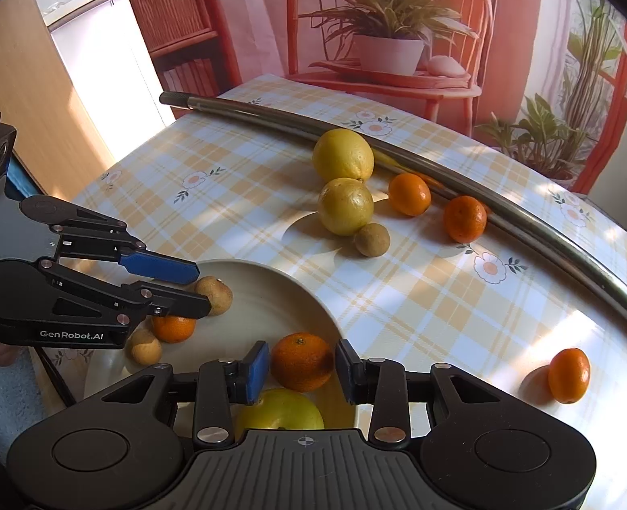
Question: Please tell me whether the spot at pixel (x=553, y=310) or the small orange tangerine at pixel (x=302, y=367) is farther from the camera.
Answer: The farther one is the spot at pixel (x=553, y=310).

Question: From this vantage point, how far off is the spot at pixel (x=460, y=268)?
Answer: I'd estimate 22.4 centimetres.

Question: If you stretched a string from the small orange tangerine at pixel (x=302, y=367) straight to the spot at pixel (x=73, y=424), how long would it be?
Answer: Best guess: 11.5 centimetres.

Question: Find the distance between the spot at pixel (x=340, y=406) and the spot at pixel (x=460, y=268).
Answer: Roughly 14.7 centimetres in a straight line.

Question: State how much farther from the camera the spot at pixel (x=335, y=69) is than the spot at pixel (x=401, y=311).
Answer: The spot at pixel (x=335, y=69) is 34.3 centimetres farther back.

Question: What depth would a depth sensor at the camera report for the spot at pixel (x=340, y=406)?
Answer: Its depth is about 15.1 centimetres.

